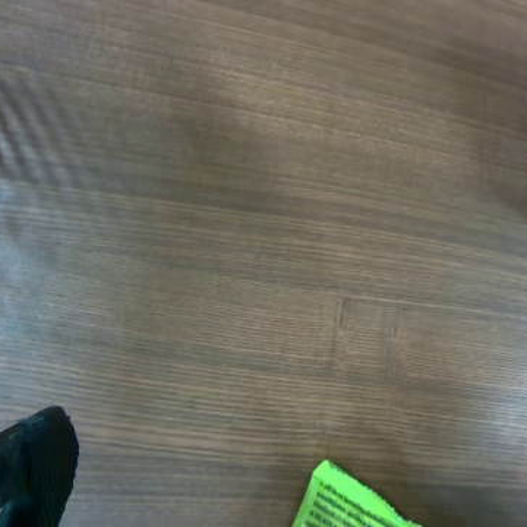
Should the green packet be moved right or left so that it lands in the horizontal middle of the photo? left
Would a 0.05 meters advance of the gripper leave its fingertips short of the spot where they're even with the green packet? yes
